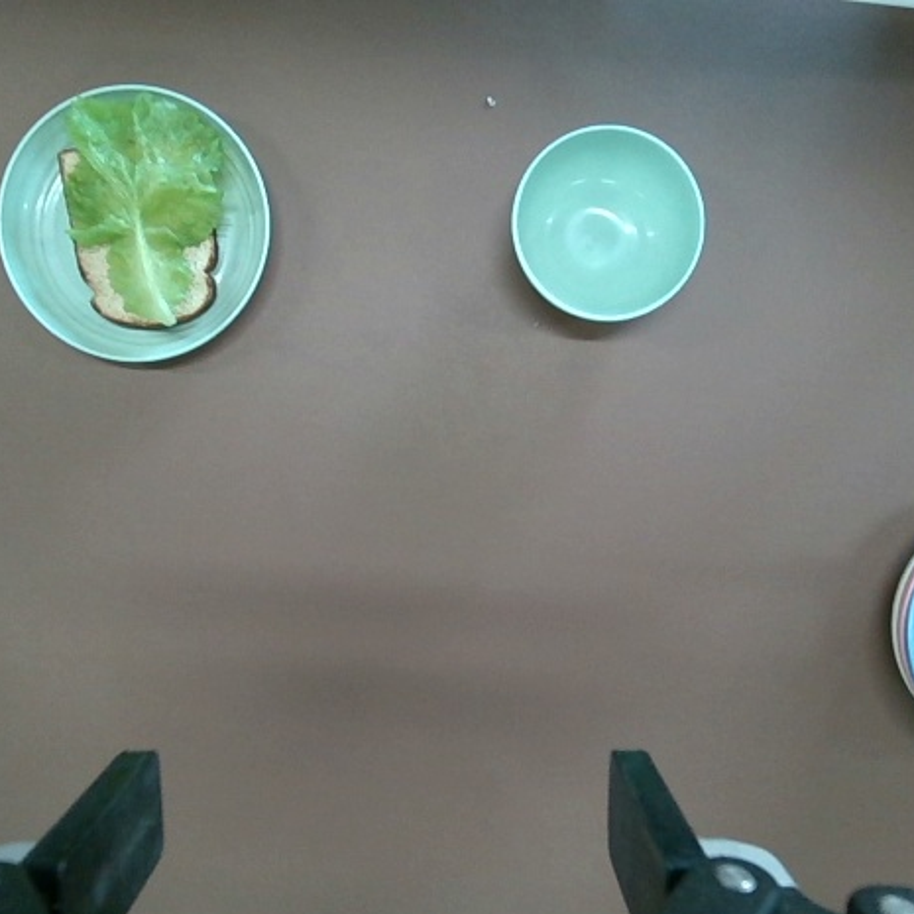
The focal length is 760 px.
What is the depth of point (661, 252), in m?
0.554
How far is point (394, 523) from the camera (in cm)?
58.9
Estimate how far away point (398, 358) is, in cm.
58.1
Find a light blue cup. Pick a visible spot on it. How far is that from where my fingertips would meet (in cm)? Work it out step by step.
Where the fingertips would meet: pixel (386, 768), depth ≈ 16.4 cm
Light blue cup: pixel (610, 201), depth ≈ 55.8 cm
Ahead = object depth - fingertip depth = 55.8 - 16.4 = 39.4 cm
Right of the fingertips ≈ 13.9 cm
Down from the fingertips ≈ -26.7 cm
Distance = sqrt(ahead^2 + right^2 + down^2) = sqrt(39.4^2 + 13.9^2 + (-26.7)^2) = 49.6 cm
